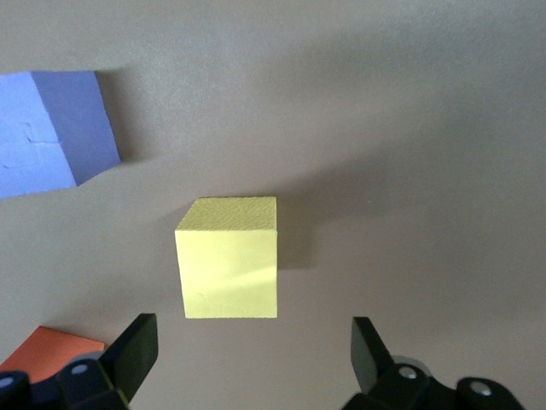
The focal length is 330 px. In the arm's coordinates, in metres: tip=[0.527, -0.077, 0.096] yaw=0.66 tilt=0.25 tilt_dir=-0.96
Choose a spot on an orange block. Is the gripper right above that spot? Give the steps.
Orange block: pixel (51, 350)
Spot straight below the gripper: (259, 285)
Offset right in the image ≈ -0.180 m
Offset up in the image ≈ -0.087 m
Image right, in the arm's axes = (cos(yaw), sin(yaw)) = (cos(0.66), sin(0.66)) = (0.790, 0.613)
Image up, in the arm's axes = (-sin(yaw), cos(yaw)) = (-0.613, 0.790)
Move = offset right × image right + offset up × image up = -0.180 × (0.790, 0.613) + (-0.087) × (-0.613, 0.790) = (-0.089, -0.179) m
Goal = tip + move = (0.527, -0.077) + (-0.089, -0.179) = (0.438, -0.256) m
Length of the move = √((-0.089)² + (-0.179)²) = 0.200 m
Lined up (within 0.02 m)? 0.200 ≥ 0.02, so no
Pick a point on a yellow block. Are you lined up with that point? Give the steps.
Yellow block: pixel (229, 260)
Spot straight below the gripper: (259, 285)
Offset right in the image ≈ -0.018 m
Offset up in the image ≈ 0.018 m
Image right, in the arm's axes = (cos(yaw), sin(yaw)) = (cos(0.66), sin(0.66)) = (0.790, 0.613)
Image up, in the arm's axes = (-sin(yaw), cos(yaw)) = (-0.613, 0.790)
Move = offset right × image right + offset up × image up = -0.018 × (0.790, 0.613) + 0.018 × (-0.613, 0.790) = (-0.025, 0.003) m
Goal = tip + move = (0.527, -0.077) + (-0.025, 0.003) = (0.502, -0.074) m
Length of the move = √((-0.025)² + 0.003²) = 0.025 m
Lined up (within 0.02 m)? 0.025 ≥ 0.02, so no
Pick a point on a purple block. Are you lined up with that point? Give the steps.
Purple block: pixel (55, 131)
Spot straight below the gripper: (259, 285)
Offset right in the image ≈ -0.105 m
Offset up in the image ≈ 0.097 m
Image right, in the arm's axes = (cos(yaw), sin(yaw)) = (cos(0.66), sin(0.66)) = (0.790, 0.613)
Image up, in the arm's axes = (-sin(yaw), cos(yaw)) = (-0.613, 0.790)
Move = offset right × image right + offset up × image up = -0.105 × (0.790, 0.613) + 0.097 × (-0.613, 0.790) = (-0.142, 0.012) m
Goal = tip + move = (0.527, -0.077) + (-0.142, 0.012) = (0.385, -0.065) m
Length of the move = √((-0.142)² + 0.012²) = 0.143 m
Lined up (within 0.02 m)? 0.143 ≥ 0.02, so no
